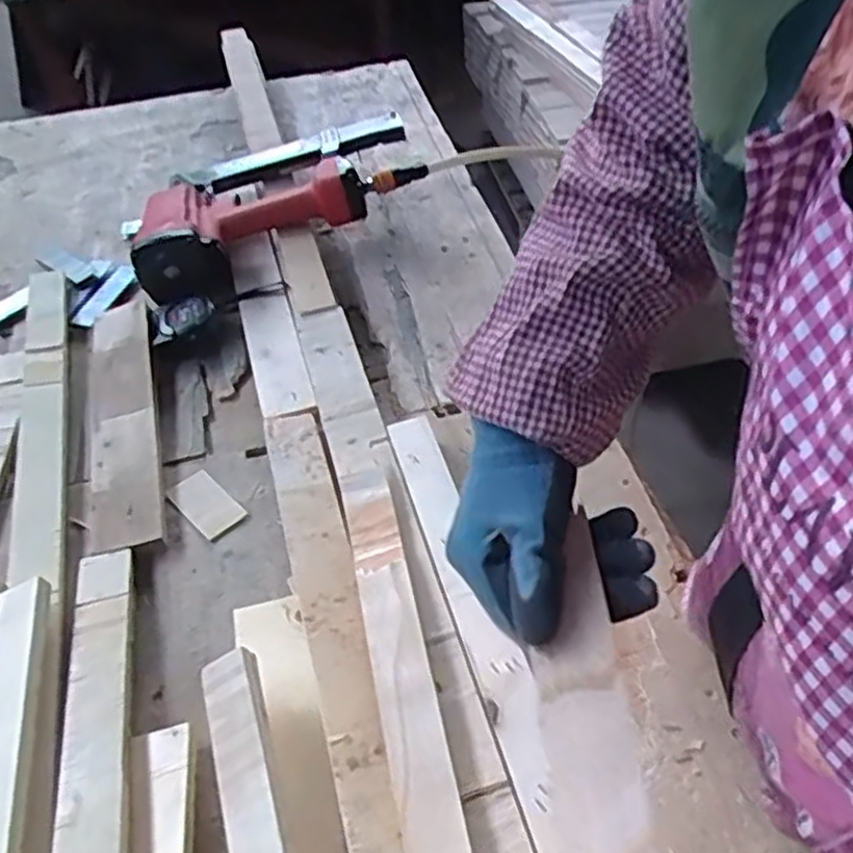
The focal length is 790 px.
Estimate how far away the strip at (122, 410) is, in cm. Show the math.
Opposite edges: (127, 303), (125, 549)
Physical span ≈ 23.6 cm
Span in the image = √((127 − 125)² + (549 − 303)²) = 246 px
Depth = focal length × physical span / span in the image = 790 × 23.6 / 246 = 75.8 cm
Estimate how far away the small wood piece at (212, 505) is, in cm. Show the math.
Opposite edges: (184, 479), (230, 530)
Physical span ≈ 5.9 cm
Span in the image = √((230 − 184)² + (530 − 479)²) = 69 px
Depth = focal length × physical span / span in the image = 790 × 5.9 / 69 = 67.6 cm
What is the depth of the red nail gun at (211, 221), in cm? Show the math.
Opposite edges: (138, 283), (397, 114)
Physical span ≈ 37.2 cm
Span in the image = √((397 − 138)² + (283 − 114)²) = 309 px
Depth = focal length × physical span / span in the image = 790 × 37.2 / 309 = 95.1 cm
